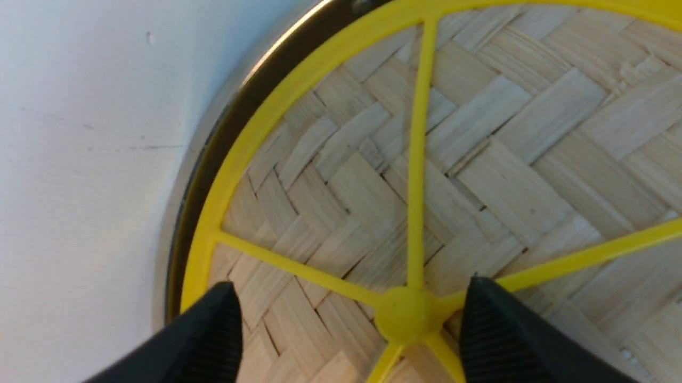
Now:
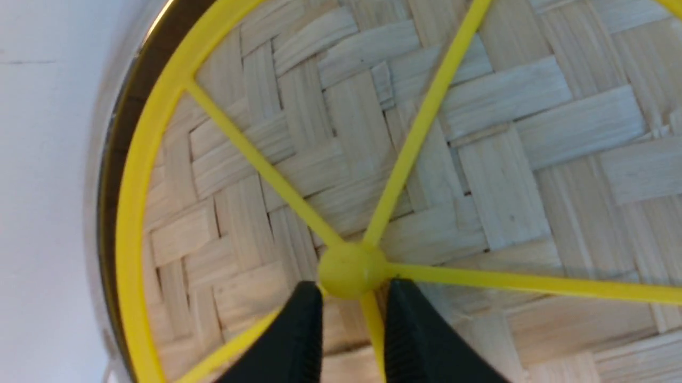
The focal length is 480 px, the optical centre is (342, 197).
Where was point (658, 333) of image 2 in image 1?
out of view
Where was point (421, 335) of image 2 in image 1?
on the gripper
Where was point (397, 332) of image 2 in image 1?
on the gripper
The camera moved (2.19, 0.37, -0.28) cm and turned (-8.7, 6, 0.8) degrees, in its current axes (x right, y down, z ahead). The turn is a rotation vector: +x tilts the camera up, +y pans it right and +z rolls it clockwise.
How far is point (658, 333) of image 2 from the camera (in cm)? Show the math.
In image 1: out of view, so can't triangulate
Depth ≈ 10.9 cm
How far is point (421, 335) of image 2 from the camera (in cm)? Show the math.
In image 1: it moves with the camera, so can't triangulate
Depth ≈ 8.8 cm
